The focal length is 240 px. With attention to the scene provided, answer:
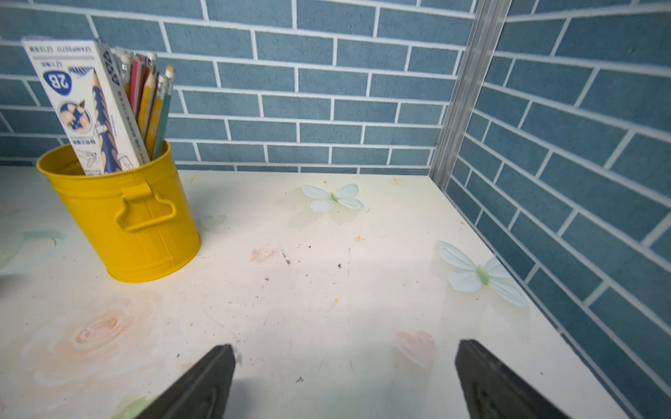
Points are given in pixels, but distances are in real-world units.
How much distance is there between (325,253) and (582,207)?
32.1 cm

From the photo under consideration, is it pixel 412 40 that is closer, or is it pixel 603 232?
pixel 603 232

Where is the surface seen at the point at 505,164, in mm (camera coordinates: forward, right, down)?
(402, 284, -84)

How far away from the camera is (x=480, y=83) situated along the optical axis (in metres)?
0.419

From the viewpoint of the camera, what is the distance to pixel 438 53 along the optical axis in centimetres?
39.2

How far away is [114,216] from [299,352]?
7.88 inches

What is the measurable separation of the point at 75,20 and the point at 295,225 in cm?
43.4

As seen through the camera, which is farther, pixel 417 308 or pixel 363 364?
pixel 417 308

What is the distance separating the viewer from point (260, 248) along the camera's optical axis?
304mm

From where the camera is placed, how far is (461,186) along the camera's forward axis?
49.7cm

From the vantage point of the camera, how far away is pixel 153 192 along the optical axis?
0.216m

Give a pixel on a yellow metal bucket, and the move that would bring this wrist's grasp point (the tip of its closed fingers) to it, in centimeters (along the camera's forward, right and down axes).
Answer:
[123, 214], offset (11.3, -19.2, -5.3)

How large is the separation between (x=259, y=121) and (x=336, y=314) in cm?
35.3

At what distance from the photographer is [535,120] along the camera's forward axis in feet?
1.142

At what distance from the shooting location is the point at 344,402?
7.22 inches

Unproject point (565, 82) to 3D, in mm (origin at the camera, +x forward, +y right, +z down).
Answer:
(306, 296, -164)

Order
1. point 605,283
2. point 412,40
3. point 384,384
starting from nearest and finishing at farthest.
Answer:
point 384,384 → point 605,283 → point 412,40

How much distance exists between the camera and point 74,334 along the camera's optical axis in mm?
207
